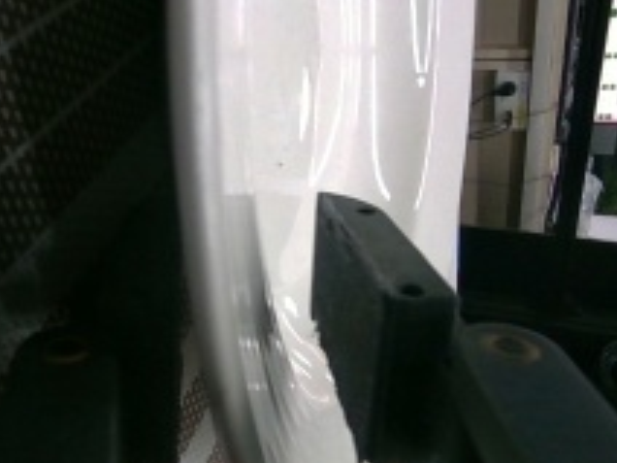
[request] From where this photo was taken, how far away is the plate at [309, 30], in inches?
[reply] 6.3 inches
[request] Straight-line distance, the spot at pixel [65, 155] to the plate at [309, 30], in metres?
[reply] 0.091 metres
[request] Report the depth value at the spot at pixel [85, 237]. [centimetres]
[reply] 8.5 centimetres
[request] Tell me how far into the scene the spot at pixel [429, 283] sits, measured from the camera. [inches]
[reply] 3.1 inches
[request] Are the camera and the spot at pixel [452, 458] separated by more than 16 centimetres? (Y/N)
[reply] N
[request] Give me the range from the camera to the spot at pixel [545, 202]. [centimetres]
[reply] 185.9 centimetres
